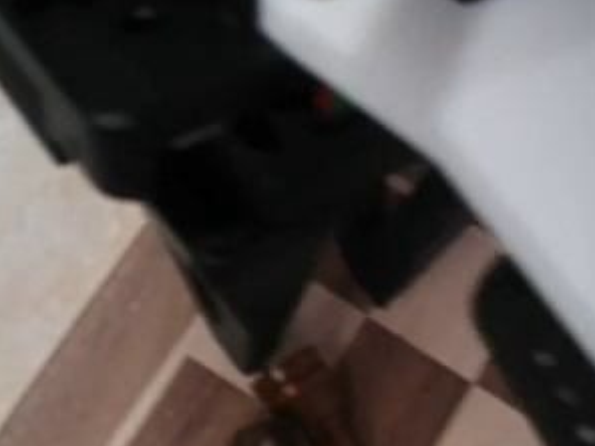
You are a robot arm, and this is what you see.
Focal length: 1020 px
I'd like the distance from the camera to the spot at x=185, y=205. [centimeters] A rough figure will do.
14
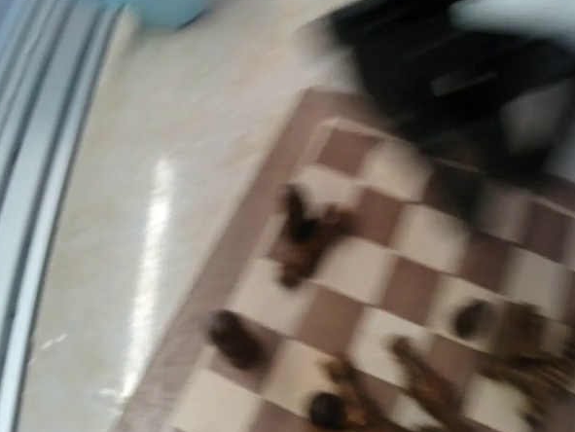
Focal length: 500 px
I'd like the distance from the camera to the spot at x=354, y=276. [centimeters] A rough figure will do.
24
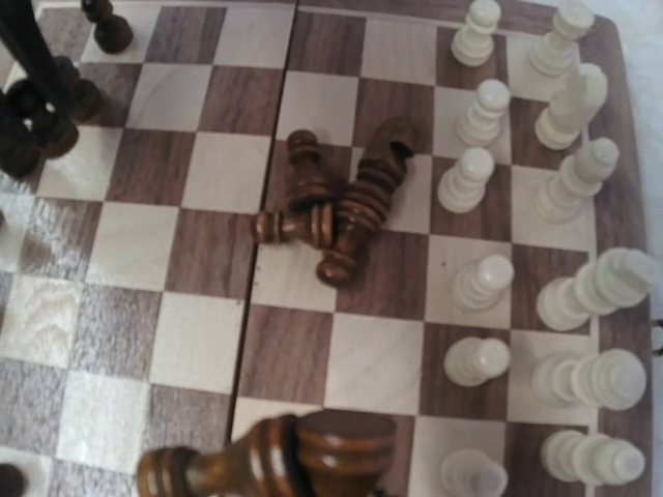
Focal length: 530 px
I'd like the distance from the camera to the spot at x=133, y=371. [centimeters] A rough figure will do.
17
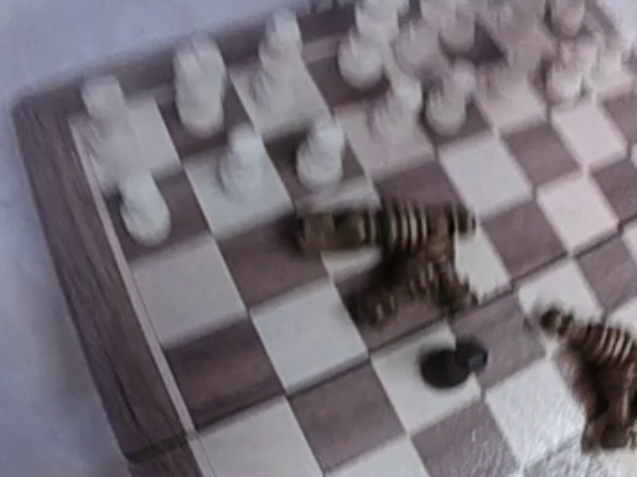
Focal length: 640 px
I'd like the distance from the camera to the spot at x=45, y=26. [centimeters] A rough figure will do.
27
